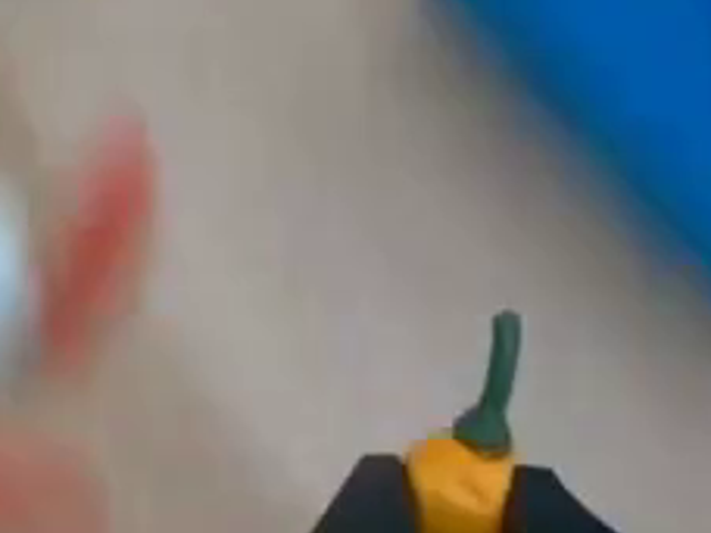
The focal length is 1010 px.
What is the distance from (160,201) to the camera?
261 mm

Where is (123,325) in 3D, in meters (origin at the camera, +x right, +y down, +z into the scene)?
(-0.057, 0.015, 0.251)

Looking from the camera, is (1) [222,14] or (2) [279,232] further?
(1) [222,14]

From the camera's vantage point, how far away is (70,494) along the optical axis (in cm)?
23.9

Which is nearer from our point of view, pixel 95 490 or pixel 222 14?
pixel 95 490

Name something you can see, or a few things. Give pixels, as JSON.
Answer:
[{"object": "green stem", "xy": [488, 428]}]

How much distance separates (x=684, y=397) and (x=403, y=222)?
0.079m

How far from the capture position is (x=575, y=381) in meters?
0.235

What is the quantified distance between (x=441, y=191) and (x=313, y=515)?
85 millimetres

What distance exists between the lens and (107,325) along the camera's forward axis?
25.2cm

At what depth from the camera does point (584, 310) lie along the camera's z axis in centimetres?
24.1

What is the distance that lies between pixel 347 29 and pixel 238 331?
8.6 cm

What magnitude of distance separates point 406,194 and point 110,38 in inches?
3.65

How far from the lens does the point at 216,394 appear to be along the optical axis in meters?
0.243

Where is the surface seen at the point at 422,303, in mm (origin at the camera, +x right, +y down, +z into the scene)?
(16, 9, 245)

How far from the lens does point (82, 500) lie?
0.782 ft

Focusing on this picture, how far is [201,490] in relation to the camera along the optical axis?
0.236 meters

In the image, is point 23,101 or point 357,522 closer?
point 357,522
